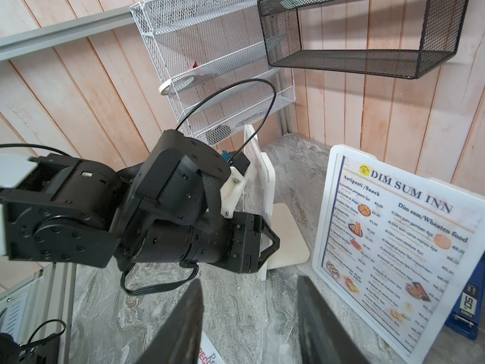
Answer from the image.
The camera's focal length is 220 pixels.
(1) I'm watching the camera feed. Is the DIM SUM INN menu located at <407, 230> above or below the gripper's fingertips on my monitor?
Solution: above
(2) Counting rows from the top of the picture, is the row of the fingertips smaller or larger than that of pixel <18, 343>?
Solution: smaller
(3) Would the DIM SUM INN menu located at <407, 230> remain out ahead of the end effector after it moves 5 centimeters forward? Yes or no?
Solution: yes
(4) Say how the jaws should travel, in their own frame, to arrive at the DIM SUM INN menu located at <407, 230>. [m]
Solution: right 0.17 meters, down 0.08 meters, forward 0.12 meters
